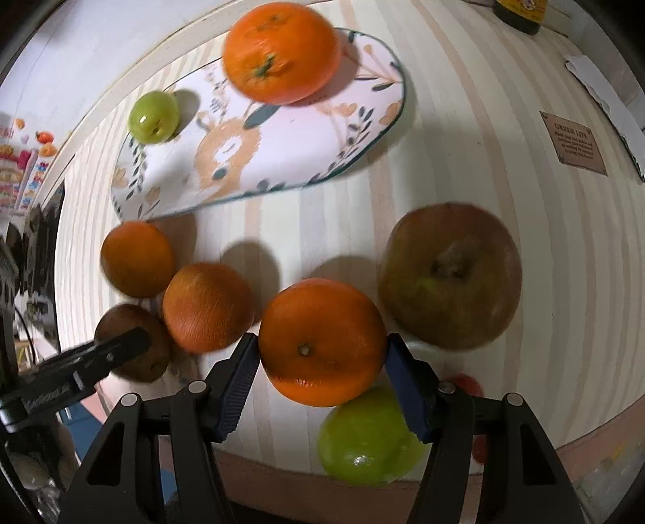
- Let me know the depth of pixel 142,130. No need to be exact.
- 0.14 metres
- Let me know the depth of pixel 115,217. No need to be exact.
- 0.21 metres
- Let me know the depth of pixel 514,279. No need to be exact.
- 0.07 metres
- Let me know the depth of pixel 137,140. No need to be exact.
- 0.15 metres
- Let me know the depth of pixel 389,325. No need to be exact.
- 0.13 metres
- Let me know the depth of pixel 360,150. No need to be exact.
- 0.12 metres
